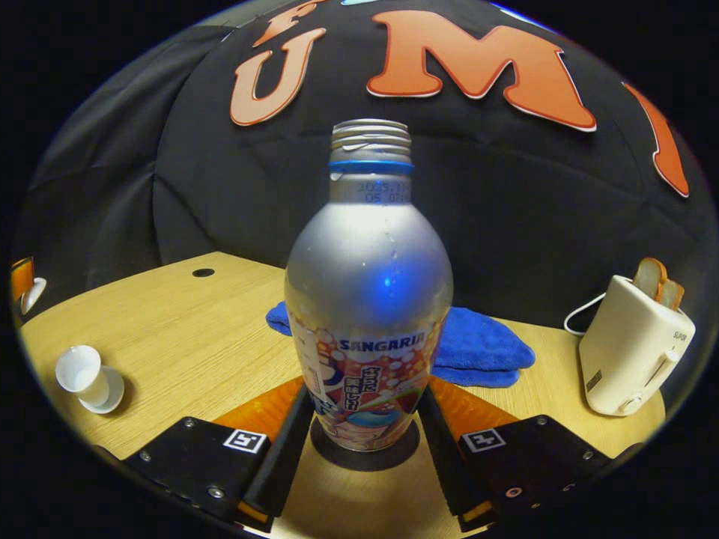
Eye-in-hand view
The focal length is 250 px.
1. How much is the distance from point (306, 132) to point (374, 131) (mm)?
378 millimetres
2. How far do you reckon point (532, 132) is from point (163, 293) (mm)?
620 millimetres
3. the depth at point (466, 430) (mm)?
71 millimetres
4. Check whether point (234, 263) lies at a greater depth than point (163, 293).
Yep
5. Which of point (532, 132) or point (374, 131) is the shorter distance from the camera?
Point (374, 131)
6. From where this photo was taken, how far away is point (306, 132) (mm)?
352 millimetres
